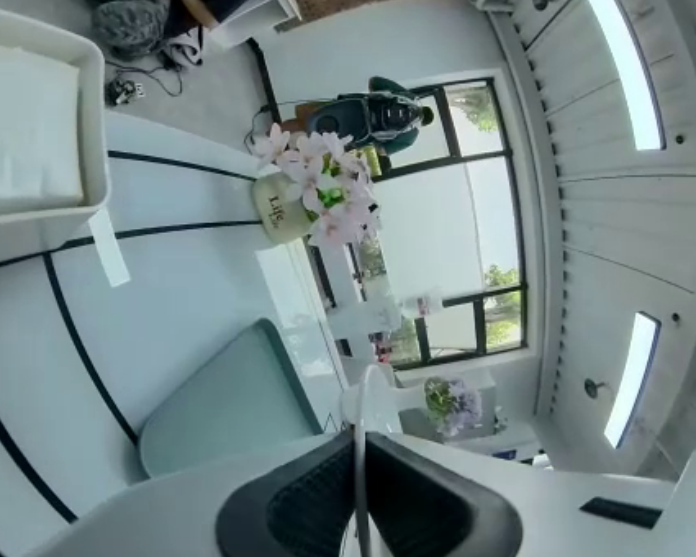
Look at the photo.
Any idea how far point (225,423) is from point (533,423), in m? Round it.
4.5
Which is the more faraway one, point (146,405) or point (456,94)?
point (456,94)
Find the distance between point (454,238) and the camera. Report lengths in m. Round it.
3.0
